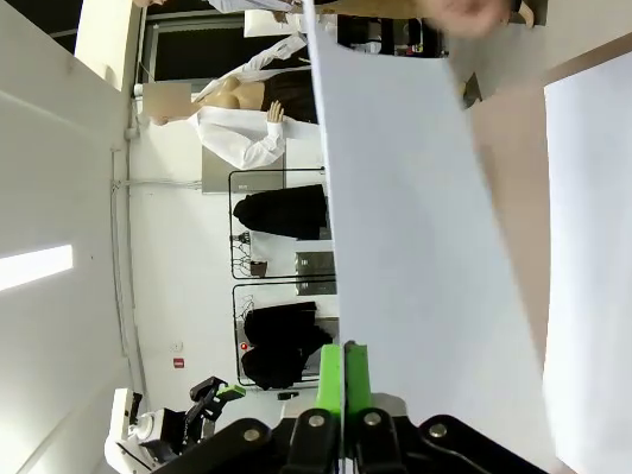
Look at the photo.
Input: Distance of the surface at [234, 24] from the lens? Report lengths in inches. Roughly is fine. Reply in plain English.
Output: Relative to the camera, the surface at [234, 24] sits at a depth of 169 inches.
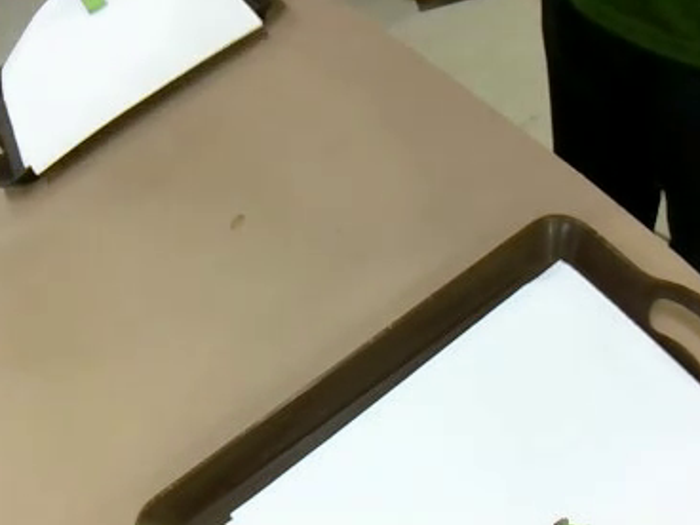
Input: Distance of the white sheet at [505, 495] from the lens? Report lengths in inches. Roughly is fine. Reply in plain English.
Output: Relative to the camera, the white sheet at [505, 495] sits at a depth of 16 inches.
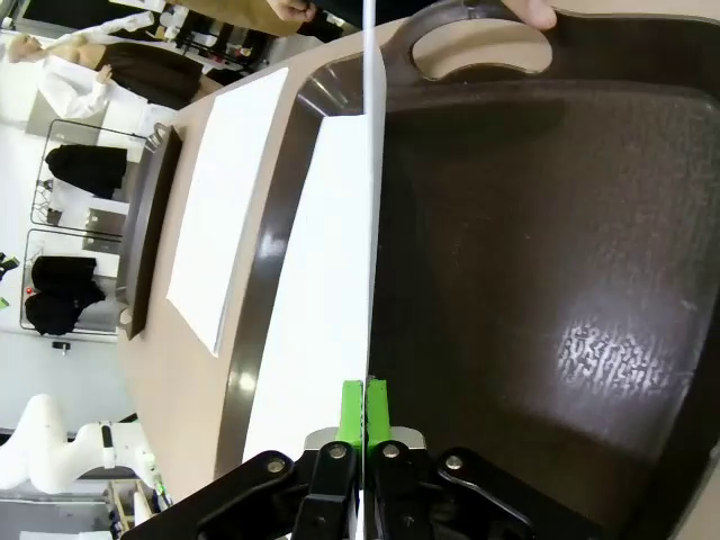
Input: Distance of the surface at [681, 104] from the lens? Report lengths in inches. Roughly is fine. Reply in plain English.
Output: Relative to the camera, the surface at [681, 104] sits at a depth of 4 inches.
